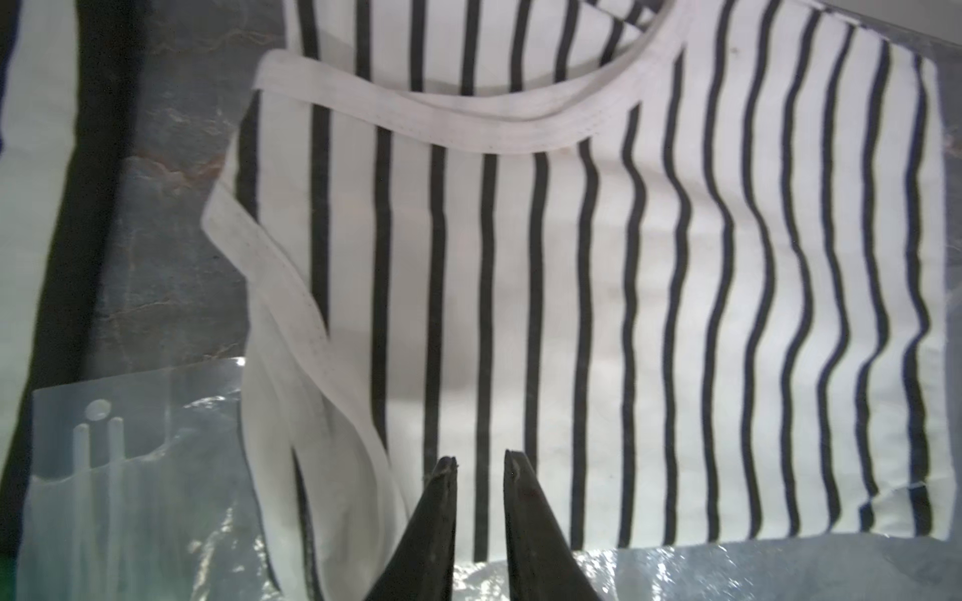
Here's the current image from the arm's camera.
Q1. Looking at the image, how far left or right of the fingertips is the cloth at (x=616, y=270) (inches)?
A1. right 2.1

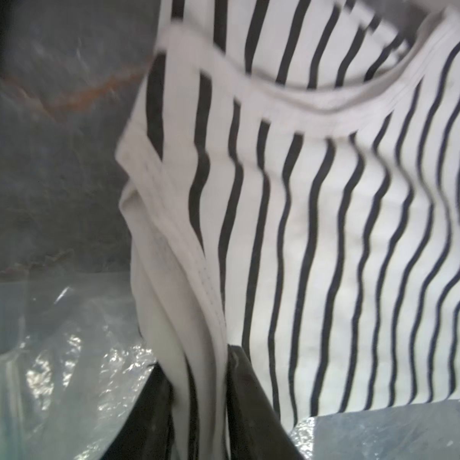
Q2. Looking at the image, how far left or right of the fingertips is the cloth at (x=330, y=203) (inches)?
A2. right 2.8

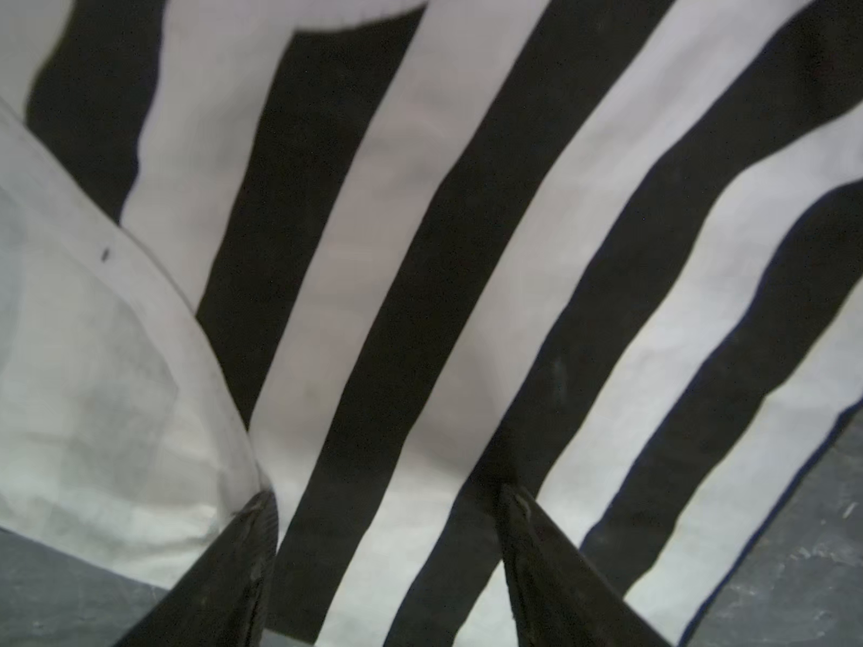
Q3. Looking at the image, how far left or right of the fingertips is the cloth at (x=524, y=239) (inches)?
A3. right 1.3

